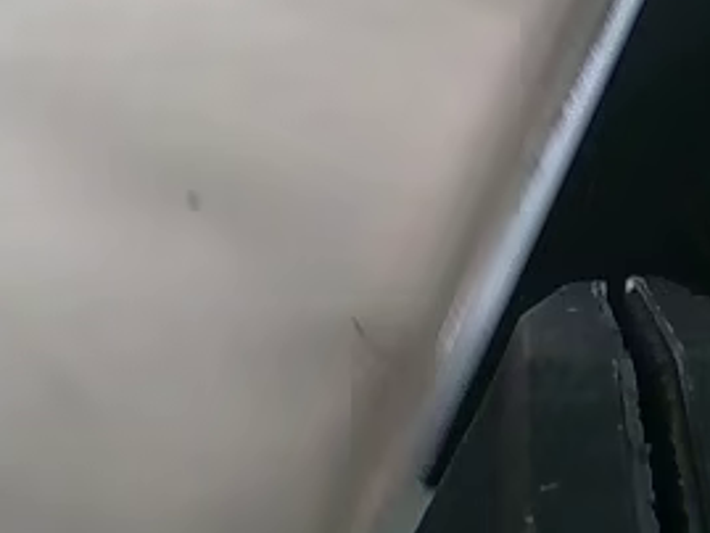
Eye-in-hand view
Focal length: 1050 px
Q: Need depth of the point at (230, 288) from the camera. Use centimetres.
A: about 11.4cm
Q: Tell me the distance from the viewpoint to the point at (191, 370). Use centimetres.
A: about 10.9cm
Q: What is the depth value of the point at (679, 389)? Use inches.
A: about 2.7in
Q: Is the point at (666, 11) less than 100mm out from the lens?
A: no
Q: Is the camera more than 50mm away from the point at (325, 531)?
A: yes
